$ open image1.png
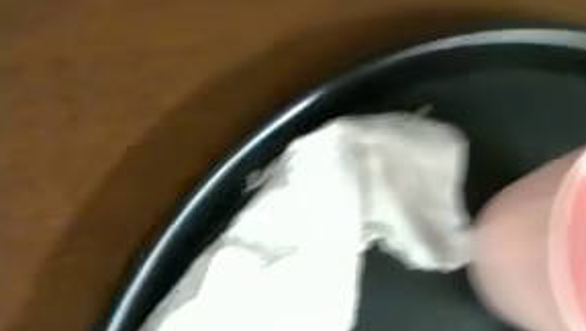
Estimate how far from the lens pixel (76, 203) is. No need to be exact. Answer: About 247 mm
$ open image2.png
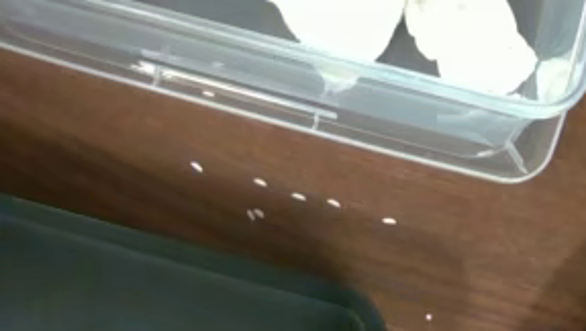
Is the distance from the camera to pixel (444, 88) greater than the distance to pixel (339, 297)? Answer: No
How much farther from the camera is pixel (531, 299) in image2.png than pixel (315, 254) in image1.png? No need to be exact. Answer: 82 mm
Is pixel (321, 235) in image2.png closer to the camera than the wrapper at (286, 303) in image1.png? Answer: No
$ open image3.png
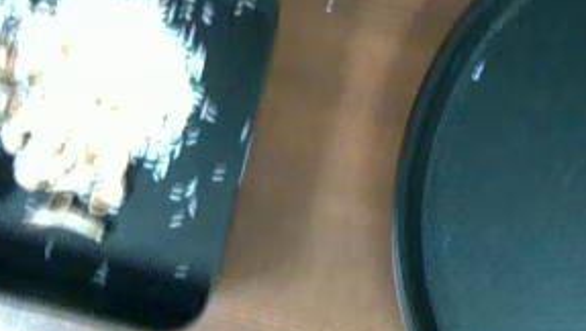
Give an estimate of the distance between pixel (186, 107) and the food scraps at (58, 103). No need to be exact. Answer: About 68 mm
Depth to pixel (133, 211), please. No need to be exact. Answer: About 377 mm
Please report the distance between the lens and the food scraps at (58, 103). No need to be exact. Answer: About 379 mm
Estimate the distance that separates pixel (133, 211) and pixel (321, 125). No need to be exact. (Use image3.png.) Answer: About 111 mm
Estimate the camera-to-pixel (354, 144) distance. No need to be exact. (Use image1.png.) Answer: About 235 mm
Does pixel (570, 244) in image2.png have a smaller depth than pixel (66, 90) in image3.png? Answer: Yes
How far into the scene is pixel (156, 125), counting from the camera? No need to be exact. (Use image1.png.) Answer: About 255 mm
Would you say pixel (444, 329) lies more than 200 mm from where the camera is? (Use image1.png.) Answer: Yes
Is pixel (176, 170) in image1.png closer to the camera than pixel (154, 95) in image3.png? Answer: Yes
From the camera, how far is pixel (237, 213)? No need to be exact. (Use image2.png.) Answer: About 338 mm
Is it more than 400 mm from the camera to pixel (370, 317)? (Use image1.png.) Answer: No
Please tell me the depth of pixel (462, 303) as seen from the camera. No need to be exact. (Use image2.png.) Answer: About 313 mm
